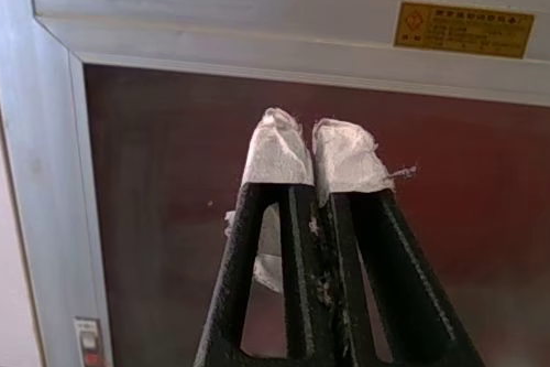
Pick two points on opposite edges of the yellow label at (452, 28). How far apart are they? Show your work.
Real size: about 9.5 cm
Endpoints: (397, 23), (529, 36)
Apparent size = sqrt((529 - 397)^2 + (36 - 23)^2) = 133 px
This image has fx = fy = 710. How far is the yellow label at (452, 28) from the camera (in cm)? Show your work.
Depth = focal length * real size / apparent size = 710 * 9.5 / 133 = 50.7 cm
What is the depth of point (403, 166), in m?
0.577
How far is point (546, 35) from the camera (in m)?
0.499
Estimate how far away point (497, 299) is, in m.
0.648
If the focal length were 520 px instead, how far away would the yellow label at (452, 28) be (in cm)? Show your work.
Depth = focal length * real size / apparent size = 520 * 9.5 / 133 = 37.1 cm
